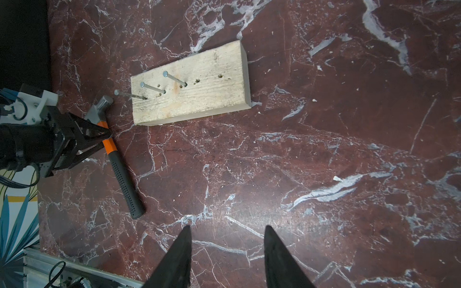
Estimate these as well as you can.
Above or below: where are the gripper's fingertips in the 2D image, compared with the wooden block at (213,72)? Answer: Below
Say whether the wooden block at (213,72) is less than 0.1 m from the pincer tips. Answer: No
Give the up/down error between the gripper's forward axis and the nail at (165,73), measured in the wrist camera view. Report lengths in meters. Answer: Up by 0.069 m
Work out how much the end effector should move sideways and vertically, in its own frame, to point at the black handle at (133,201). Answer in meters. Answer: Left by 0.187 m / down by 0.155 m
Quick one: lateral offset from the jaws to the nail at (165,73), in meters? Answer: Left by 0.078 m
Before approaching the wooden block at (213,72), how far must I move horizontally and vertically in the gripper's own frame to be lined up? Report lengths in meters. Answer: Left by 0.020 m / up by 0.067 m
